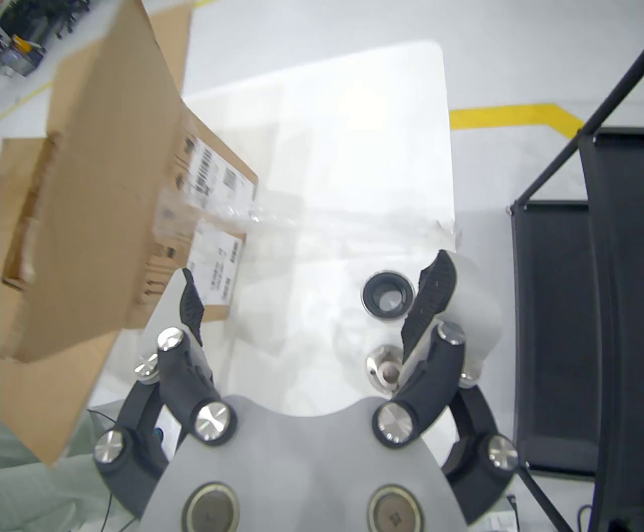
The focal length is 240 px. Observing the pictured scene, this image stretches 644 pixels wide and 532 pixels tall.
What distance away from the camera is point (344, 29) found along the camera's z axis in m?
1.163

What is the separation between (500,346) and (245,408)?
0.970 metres

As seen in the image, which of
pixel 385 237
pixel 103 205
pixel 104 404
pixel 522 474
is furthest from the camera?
pixel 104 404

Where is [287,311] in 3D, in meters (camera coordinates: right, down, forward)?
(-0.035, 0.079, 0.343)

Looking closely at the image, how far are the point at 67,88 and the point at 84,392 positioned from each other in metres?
0.414

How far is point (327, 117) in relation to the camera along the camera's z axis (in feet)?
1.250

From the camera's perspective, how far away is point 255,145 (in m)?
0.418

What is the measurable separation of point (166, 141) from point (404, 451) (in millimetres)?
276

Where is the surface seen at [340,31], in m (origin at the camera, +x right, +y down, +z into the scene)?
(0.154, -1.156, 1.167)

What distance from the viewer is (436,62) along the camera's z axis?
332mm

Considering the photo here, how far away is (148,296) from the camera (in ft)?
0.753

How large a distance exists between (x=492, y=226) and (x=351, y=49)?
3.479ft

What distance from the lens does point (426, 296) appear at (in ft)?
0.304

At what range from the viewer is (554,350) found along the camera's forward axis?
0.643 metres

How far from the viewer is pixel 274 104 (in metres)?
0.424

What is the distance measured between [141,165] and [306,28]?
1591 mm

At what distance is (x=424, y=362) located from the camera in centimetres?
7.2

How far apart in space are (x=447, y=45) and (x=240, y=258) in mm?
1324

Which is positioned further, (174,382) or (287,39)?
(287,39)

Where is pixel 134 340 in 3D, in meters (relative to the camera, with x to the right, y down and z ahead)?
(-0.319, 0.153, 0.421)

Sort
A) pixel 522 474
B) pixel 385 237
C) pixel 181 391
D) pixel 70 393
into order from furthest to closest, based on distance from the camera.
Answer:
pixel 522 474 > pixel 385 237 > pixel 70 393 > pixel 181 391

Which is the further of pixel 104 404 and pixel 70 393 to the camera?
pixel 104 404

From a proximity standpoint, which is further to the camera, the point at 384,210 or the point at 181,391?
the point at 384,210
